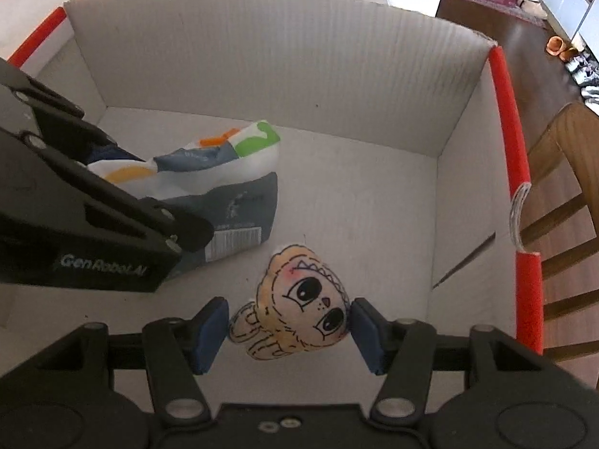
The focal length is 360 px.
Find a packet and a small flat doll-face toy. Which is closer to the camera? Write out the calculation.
Packet: at (227, 183), depth ≈ 17.6 cm
Small flat doll-face toy: at (299, 302), depth ≈ 13.6 cm
Depths: 13.6 < 17.6
Closer to the camera: small flat doll-face toy
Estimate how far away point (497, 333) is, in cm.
8.3
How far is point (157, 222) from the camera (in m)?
0.124
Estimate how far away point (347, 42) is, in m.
0.185
